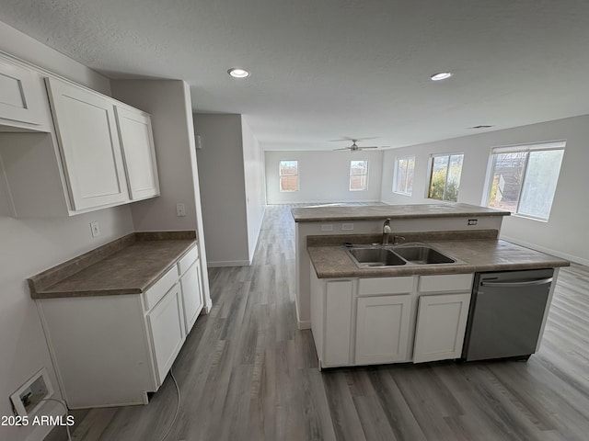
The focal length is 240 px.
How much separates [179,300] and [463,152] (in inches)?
275

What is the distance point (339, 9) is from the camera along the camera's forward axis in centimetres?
118

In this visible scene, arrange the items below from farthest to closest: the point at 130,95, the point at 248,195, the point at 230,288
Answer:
the point at 248,195 → the point at 230,288 → the point at 130,95

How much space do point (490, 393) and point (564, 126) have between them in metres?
4.66

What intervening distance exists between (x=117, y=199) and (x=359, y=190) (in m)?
9.78

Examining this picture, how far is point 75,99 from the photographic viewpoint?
1430 mm

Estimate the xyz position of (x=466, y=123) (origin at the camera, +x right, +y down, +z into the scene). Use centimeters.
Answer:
(303, -171, 419)

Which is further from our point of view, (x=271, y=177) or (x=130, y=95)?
(x=271, y=177)

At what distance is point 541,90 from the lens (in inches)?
95.0

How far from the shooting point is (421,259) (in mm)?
2209

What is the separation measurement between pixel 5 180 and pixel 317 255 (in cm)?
198

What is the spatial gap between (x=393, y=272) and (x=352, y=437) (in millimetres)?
1039

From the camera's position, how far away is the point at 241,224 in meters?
3.81

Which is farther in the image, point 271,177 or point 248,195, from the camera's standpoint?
point 271,177

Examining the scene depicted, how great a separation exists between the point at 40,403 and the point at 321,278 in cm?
190

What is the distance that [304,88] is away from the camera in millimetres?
2322

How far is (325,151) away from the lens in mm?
9859

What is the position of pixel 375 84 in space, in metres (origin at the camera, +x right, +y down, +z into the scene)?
(0.75, -1.28, 2.22)

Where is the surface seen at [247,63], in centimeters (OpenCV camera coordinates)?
(-35, -117, 176)

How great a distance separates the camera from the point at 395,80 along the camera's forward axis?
7.00ft

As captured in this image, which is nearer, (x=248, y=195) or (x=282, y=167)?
(x=248, y=195)

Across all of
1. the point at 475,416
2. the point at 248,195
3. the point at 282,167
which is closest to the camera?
the point at 475,416

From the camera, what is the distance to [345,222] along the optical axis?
2223 mm
